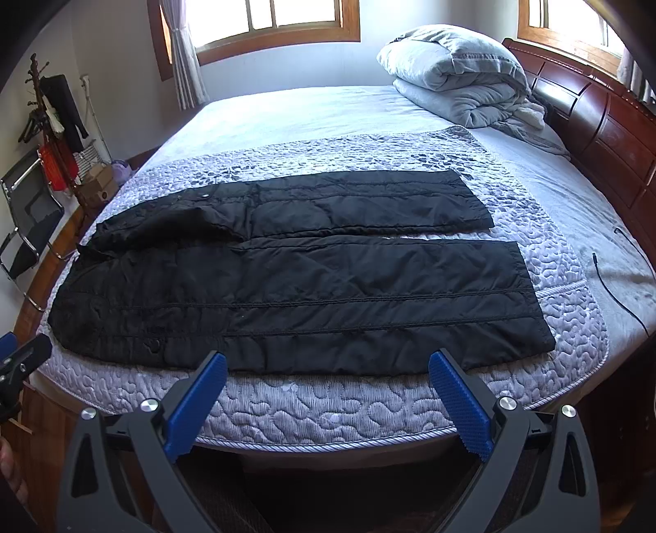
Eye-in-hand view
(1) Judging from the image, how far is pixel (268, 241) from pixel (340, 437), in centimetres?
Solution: The distance is about 31.2 centimetres.
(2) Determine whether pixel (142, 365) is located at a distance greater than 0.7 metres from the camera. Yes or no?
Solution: no
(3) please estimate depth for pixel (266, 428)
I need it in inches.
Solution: Somewhere near 10.1 inches.
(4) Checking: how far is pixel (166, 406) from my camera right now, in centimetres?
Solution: Close to 6.8 centimetres.
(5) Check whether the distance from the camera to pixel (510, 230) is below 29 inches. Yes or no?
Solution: yes
